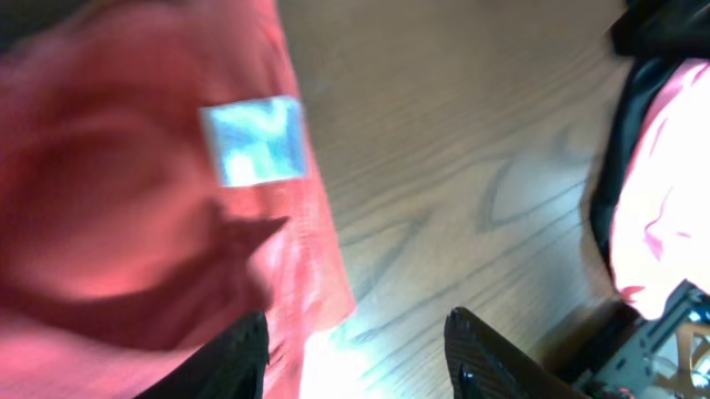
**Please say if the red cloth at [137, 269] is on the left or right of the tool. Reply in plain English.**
Aligning the TCP with the red cloth at [137, 269] requires a shift to the left.

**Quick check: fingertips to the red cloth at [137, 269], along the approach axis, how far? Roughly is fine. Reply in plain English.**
Along the gripper's pointing direction, the red cloth at [137, 269] lies ahead of the fingertips by 7 cm.

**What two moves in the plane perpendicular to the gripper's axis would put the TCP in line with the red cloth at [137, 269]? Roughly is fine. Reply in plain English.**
The sideways and vertical offset from the gripper's axis to the red cloth at [137, 269] is 11 cm left and 4 cm down.

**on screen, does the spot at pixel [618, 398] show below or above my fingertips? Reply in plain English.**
In the frame, the spot at pixel [618, 398] is below the fingertips.

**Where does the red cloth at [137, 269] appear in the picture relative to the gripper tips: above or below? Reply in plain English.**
In the picture, the red cloth at [137, 269] is above the gripper tips.

